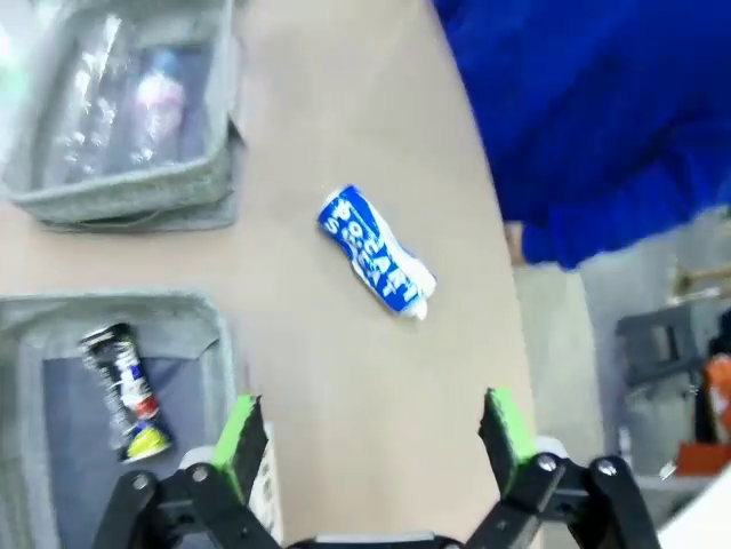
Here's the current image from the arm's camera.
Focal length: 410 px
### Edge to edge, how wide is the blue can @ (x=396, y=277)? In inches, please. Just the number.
1.9

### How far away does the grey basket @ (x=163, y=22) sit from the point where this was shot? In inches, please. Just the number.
16.0

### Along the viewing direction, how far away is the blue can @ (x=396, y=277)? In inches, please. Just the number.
14.7

